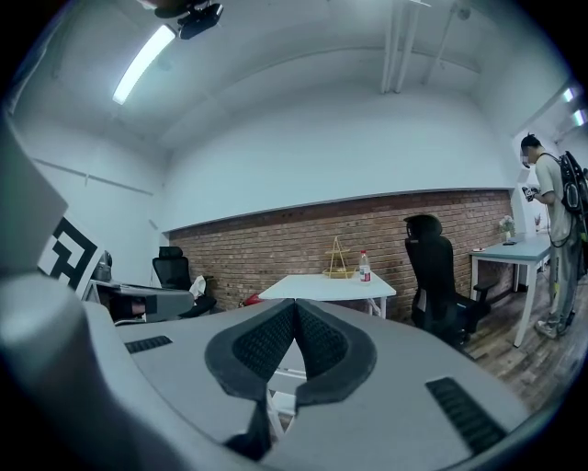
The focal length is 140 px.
How far does the camera sit from the spot at (x=192, y=154)? Use feet.
=> 6.2
What's the depth of the spot at (x=169, y=253) in this frame? Use feet.
=> 4.7
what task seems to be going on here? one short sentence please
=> a gripper is being moved through an office-like room with its jaws empty.
i need the depth for the desk at (x=326, y=287)
Use feet.
=> 2.8
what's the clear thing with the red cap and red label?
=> a plastic bottle
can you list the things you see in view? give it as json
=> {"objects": ["gripper", "white table", "bottle", "gold-colored stand", "office chairs", "desk", "person", "brick wall", "ceiling light"]}
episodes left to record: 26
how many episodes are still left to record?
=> 26 episodes
